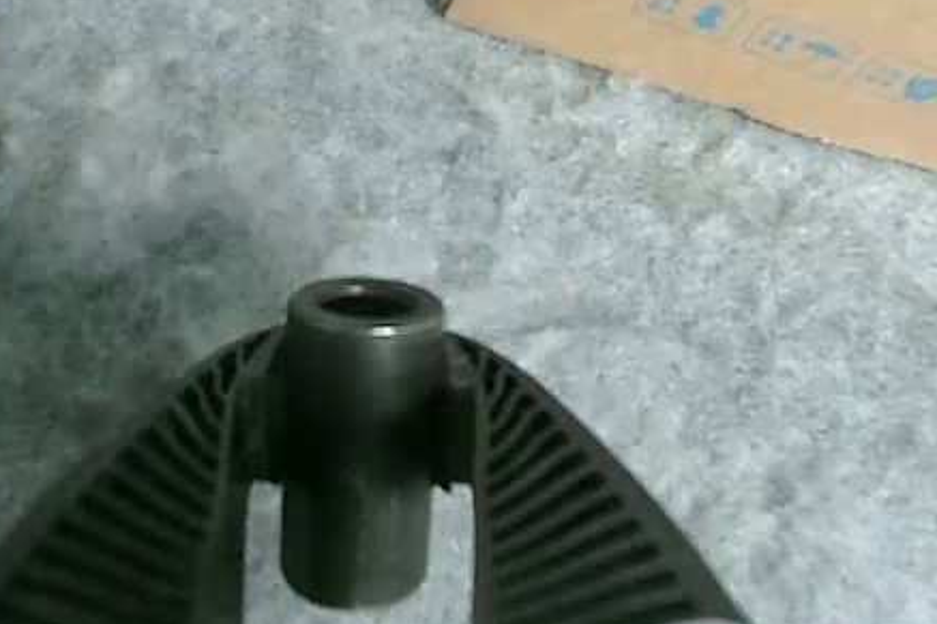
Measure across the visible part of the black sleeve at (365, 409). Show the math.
True size ~ 4.0 cm
Opposite edges: (365, 277), (365, 607)
Size in the image = 607 - 277 = 330 px
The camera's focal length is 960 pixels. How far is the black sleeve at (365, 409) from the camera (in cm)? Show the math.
Depth = focal length * true size / size in the image = 960 * 4.0 / 330 = 11.6 cm
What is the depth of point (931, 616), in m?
0.174
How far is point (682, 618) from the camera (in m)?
0.080
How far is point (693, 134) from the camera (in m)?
0.207
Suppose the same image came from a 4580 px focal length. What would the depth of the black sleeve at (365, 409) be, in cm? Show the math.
Depth = focal length * true size / size in the image = 4580 * 4.0 / 330 = 55.5 cm
